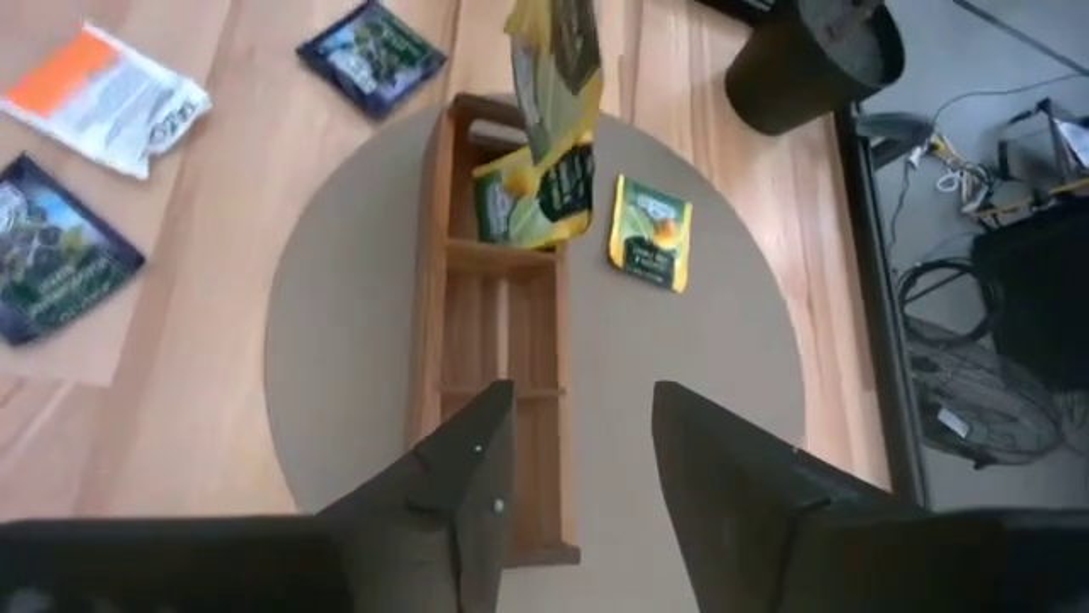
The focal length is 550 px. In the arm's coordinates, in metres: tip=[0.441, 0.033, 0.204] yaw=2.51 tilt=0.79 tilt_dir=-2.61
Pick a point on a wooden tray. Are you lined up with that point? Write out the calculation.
Wooden tray: pixel (489, 286)
Spot straight below the gripper: (408, 470)
Gap right in the image ≈ 0.039 m
Gap up in the image ≈ 0.110 m
Image right, in the arm's axes = (cos(yaw), sin(yaw)) = (cos(2.51), sin(2.51)) = (-0.807, 0.590)
Image up, in the arm's axes = (-sin(yaw), cos(yaw)) = (-0.590, -0.807)
Move = gap right * image right + gap up * image up = 0.039 * (-0.807, 0.590) + 0.110 * (-0.590, -0.807) = (-0.096, -0.066) m
Goal = tip + move = (0.441, 0.033) + (-0.096, -0.066) = (0.345, -0.033) m
Distance to move = sqrt((-0.096)^2 + (-0.066)^2) = 0.116 m
Lined up (within 0.02 m)? 0.116 >= 0.02, so no
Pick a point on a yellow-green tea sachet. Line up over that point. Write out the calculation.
Yellow-green tea sachet: pixel (652, 215)
Spot straight below the gripper: (408, 470)
Gap right in the image ≈ 0.162 m
Gap up in the image ≈ 0.188 m
Image right, in the arm's axes = (cos(yaw), sin(yaw)) = (cos(2.51), sin(2.51)) = (-0.807, 0.590)
Image up, in the arm's axes = (-sin(yaw), cos(yaw)) = (-0.590, -0.807)
Move = gap right * image right + gap up * image up = 0.162 * (-0.807, 0.590) + 0.188 * (-0.590, -0.807) = (-0.242, -0.056) m
Goal = tip + move = (0.441, 0.033) + (-0.242, -0.056) = (0.199, -0.023) m
Distance to move = sqrt((-0.242)^2 + (-0.056)^2) = 0.248 m
Lined up before the move (within 0.02 m)? 0.248 >= 0.02, so no
